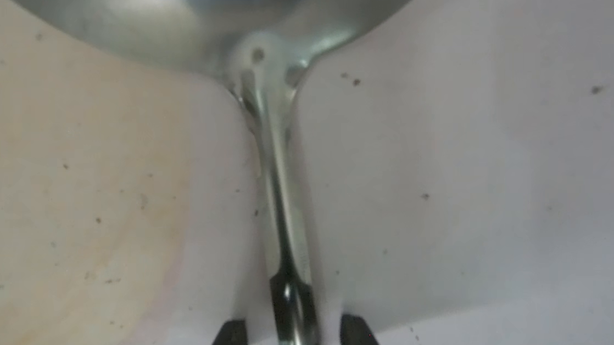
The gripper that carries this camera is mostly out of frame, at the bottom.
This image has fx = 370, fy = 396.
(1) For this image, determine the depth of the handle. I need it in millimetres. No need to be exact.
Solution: About 82 millimetres
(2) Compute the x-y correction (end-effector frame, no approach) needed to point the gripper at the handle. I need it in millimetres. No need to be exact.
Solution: Left 6 millimetres; up 61 millimetres
